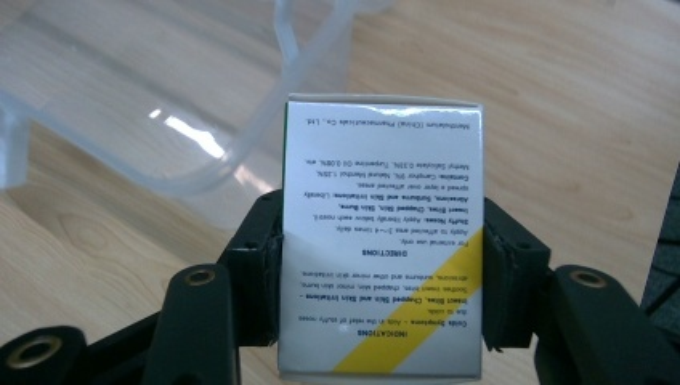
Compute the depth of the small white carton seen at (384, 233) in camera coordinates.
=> around 3.1 in
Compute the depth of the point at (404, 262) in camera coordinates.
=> around 3.1 in
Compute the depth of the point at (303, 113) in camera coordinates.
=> around 3.2 in
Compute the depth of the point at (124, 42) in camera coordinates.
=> around 12.5 in
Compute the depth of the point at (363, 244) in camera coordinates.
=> around 3.1 in
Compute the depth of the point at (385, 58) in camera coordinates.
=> around 12.3 in
